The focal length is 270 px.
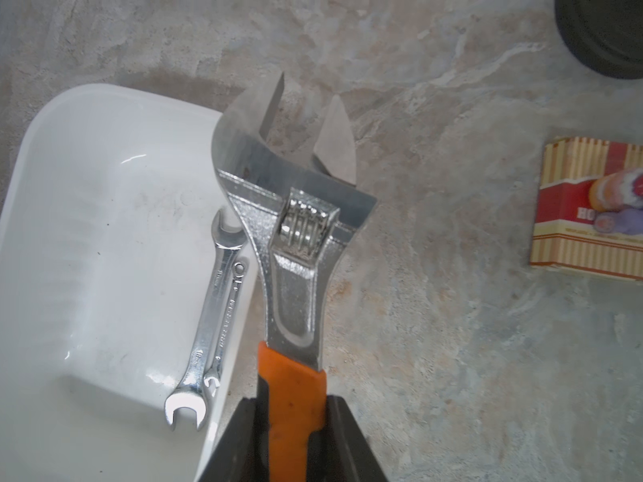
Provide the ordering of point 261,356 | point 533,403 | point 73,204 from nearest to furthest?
point 261,356
point 73,204
point 533,403

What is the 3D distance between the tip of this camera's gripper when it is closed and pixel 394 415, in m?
0.163

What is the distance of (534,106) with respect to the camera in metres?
0.242

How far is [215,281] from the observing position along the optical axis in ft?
0.707

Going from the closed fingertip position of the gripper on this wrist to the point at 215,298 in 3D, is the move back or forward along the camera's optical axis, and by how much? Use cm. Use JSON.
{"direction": "forward", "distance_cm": 12.1}

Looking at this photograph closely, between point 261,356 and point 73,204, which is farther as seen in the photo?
point 73,204

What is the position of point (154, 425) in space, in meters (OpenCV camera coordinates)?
(-0.140, 0.143, 0.207)

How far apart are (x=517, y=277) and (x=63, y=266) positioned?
0.361m

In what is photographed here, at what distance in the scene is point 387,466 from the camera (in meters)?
0.217

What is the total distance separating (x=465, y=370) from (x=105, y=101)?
322mm

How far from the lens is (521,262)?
232mm

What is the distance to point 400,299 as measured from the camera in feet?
0.745

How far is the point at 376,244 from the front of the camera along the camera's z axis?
23.0 cm

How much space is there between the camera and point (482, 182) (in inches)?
9.27

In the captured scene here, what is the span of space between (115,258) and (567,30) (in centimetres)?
41.0

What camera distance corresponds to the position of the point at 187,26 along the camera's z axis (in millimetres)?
239

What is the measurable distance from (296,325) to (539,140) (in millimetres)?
258

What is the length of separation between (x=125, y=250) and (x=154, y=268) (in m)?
0.030

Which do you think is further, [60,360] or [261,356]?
[60,360]

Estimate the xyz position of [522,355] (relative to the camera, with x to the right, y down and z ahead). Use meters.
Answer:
(0.155, 0.084, 0.228)

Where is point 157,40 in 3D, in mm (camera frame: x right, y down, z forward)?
(-151, -171, 237)

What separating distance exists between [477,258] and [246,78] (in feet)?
0.789

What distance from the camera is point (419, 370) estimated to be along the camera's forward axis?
0.734 feet

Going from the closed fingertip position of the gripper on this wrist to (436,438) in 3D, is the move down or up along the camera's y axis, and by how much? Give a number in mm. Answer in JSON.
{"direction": "down", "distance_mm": 92}

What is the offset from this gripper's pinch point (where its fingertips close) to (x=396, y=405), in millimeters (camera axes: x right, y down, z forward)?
(68, 70, 128)

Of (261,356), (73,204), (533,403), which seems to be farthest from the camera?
(533,403)

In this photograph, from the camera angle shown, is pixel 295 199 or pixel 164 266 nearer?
pixel 295 199
